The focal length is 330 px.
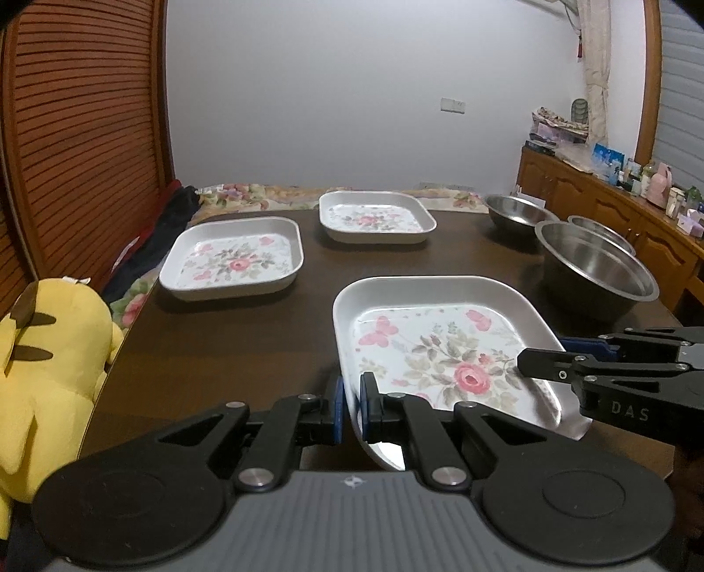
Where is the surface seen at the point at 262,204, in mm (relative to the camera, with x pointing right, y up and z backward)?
(-364, 392, -1204)

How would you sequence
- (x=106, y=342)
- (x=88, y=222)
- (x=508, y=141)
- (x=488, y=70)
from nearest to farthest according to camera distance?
(x=106, y=342), (x=88, y=222), (x=488, y=70), (x=508, y=141)

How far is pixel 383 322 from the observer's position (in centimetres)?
21.8

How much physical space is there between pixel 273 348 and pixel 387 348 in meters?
0.101

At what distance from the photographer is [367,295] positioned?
0.221 metres

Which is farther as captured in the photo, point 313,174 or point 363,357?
point 313,174

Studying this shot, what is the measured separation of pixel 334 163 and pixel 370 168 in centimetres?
24.7

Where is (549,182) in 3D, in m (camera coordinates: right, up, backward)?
(1.276, 0.802, -1.767)

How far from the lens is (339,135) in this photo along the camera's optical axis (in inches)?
75.15

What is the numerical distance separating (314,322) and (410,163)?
2.067 meters

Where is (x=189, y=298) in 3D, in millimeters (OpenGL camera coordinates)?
(-158, 6, -284)

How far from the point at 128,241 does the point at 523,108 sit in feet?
8.122

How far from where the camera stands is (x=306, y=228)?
43.3 cm

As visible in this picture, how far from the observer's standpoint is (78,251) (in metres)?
0.576

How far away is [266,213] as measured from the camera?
0.470 meters

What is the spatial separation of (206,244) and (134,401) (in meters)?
0.240

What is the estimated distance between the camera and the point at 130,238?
2.759ft

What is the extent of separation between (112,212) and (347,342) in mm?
912

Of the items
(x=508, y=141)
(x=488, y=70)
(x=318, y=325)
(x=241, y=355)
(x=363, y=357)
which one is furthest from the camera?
(x=508, y=141)

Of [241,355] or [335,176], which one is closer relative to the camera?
[241,355]

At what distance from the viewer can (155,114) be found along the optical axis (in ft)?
2.797

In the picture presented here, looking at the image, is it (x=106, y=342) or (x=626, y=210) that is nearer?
(x=106, y=342)

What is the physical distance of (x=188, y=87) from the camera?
1568 millimetres
